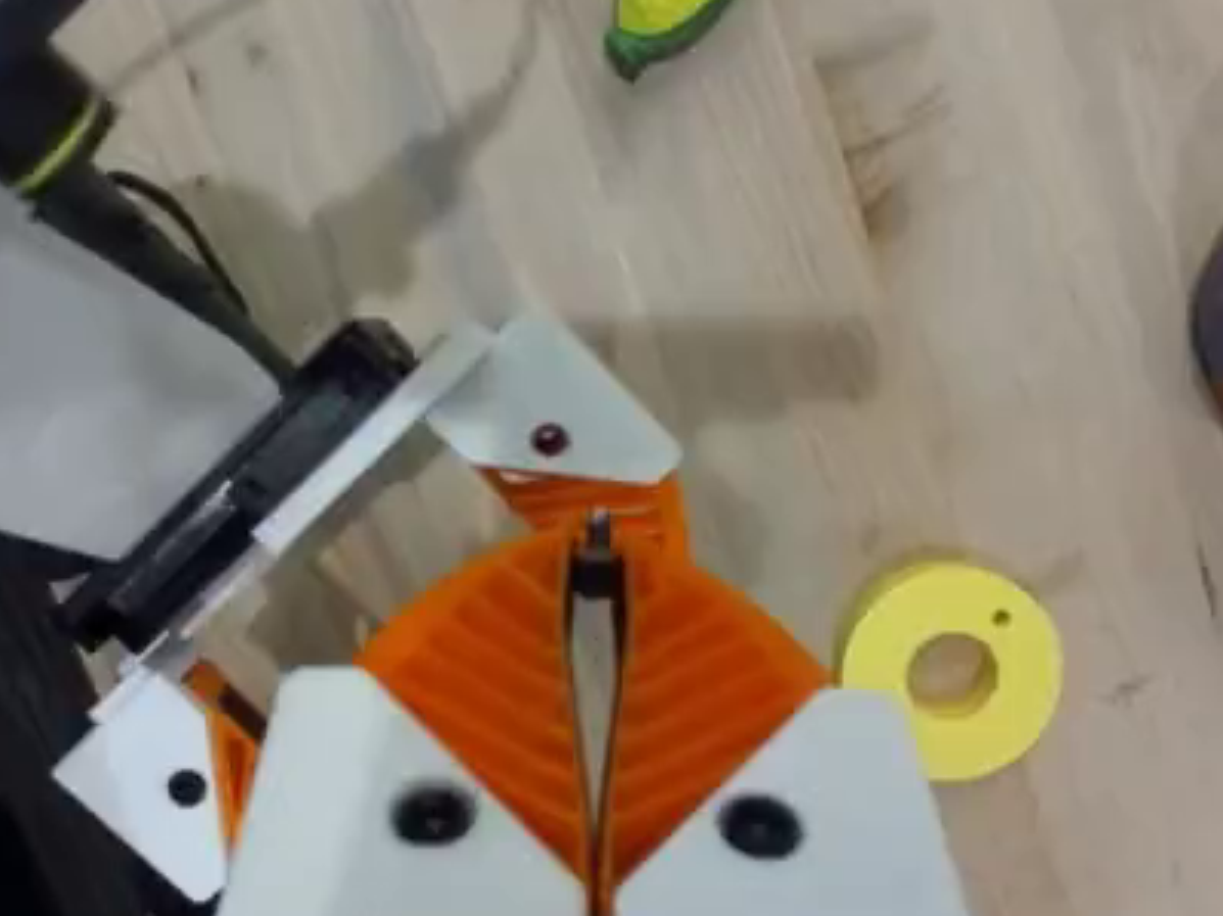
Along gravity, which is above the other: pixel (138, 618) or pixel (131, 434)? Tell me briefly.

It's pixel (131, 434).

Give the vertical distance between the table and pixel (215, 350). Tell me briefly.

It's 21.0 cm up.

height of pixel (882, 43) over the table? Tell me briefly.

It's 0.0 cm up.

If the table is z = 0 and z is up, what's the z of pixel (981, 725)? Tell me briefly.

It's 1.6 cm up.

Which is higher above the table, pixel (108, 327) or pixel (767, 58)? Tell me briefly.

Pixel (108, 327) is higher.

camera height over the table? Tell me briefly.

It's 44.8 cm up.

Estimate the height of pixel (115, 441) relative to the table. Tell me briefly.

It's 22.4 cm up.

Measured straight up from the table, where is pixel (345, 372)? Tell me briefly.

It's 19.3 cm up.

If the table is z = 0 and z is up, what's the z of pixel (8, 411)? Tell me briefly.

It's 25.0 cm up.

